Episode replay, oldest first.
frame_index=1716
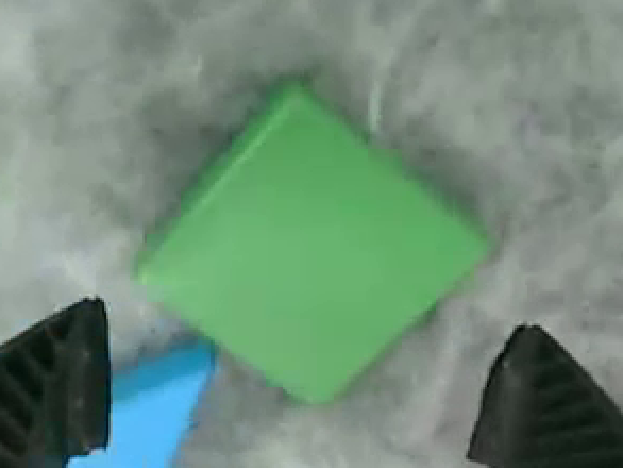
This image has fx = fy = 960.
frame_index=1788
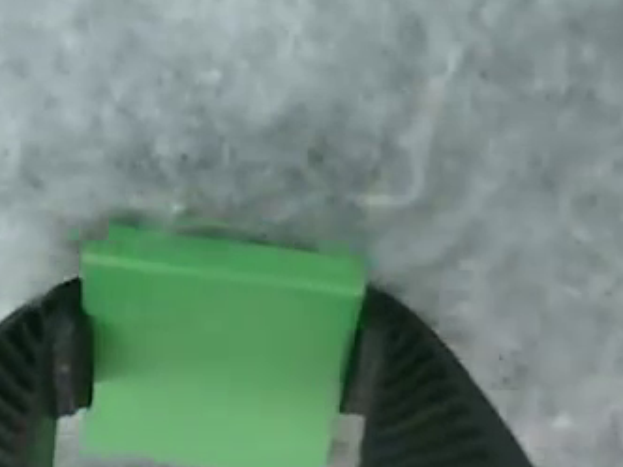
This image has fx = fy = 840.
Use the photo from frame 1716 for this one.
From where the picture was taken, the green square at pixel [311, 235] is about 13.2cm away.
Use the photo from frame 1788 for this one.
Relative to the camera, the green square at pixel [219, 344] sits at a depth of 11.3cm.
